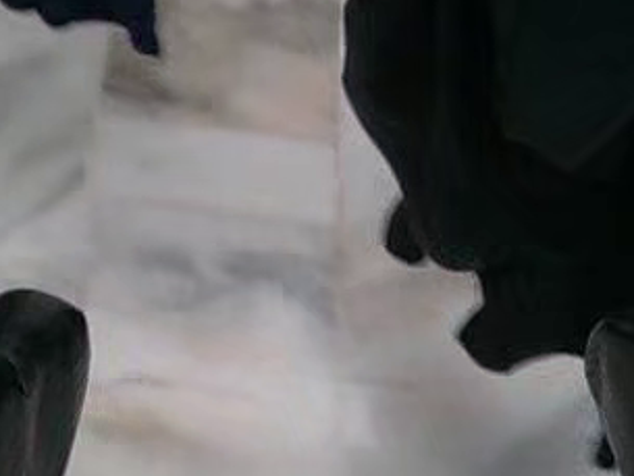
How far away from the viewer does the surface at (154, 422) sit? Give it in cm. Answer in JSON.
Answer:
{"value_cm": 84.1}
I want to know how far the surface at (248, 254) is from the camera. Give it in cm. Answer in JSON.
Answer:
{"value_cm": 93.3}
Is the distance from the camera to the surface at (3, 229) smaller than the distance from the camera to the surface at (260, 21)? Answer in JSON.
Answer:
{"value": true}
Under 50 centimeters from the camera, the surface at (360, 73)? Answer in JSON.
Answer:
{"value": true}
